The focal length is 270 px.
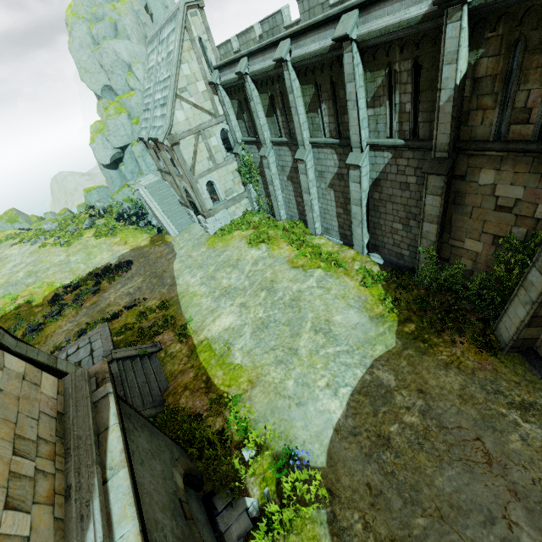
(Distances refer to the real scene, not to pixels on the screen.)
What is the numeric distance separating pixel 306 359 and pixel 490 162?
29.8 ft

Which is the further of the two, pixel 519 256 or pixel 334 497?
pixel 519 256

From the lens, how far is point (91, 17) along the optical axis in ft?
88.7

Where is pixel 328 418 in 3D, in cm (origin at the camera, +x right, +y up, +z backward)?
(188, -487, -892)

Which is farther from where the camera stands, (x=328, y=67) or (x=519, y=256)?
(x=328, y=67)

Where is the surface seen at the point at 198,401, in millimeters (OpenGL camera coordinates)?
(-2797, -5054, -10469)

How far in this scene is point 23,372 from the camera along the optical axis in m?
4.96

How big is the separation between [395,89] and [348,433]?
11845 millimetres

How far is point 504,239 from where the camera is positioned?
930cm

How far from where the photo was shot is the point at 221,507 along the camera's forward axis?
7938mm

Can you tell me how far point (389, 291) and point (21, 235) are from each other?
4462 centimetres

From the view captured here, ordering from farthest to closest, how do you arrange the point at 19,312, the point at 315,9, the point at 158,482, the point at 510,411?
the point at 19,312 > the point at 315,9 > the point at 510,411 > the point at 158,482

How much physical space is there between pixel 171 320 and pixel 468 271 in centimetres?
1443

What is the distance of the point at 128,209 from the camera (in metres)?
33.2

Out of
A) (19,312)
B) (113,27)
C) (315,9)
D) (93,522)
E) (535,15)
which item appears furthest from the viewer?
(113,27)

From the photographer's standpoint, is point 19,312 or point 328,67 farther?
point 19,312

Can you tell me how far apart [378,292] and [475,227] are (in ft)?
14.9

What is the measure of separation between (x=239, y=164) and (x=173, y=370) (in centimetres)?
1531

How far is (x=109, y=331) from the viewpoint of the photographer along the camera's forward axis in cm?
1437

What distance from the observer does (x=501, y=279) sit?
31.5 ft

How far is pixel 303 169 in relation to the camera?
1514 cm

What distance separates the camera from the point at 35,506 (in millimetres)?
3512

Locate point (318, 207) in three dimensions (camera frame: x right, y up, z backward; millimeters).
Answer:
(2916, 3845, -16516)
